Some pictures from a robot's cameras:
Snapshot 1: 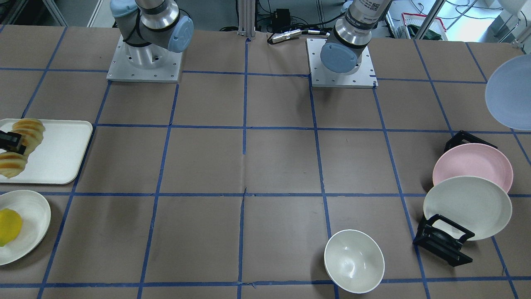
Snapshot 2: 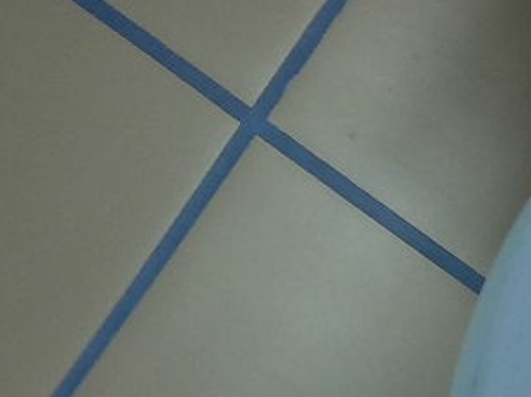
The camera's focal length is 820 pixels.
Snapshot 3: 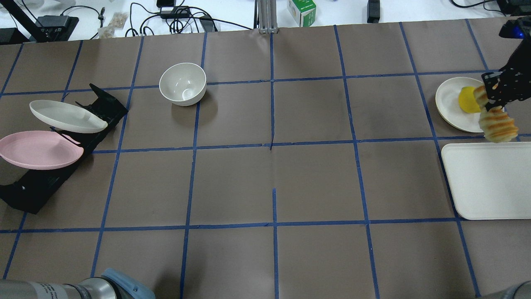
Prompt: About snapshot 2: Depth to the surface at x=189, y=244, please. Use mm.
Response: 441

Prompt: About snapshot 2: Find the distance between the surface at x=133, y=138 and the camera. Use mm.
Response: 437

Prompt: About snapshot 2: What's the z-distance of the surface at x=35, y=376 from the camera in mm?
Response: 473

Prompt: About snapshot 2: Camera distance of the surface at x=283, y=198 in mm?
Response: 426

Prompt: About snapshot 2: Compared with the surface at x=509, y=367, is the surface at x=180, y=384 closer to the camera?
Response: nope

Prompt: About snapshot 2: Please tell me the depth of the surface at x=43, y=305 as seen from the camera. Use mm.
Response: 465

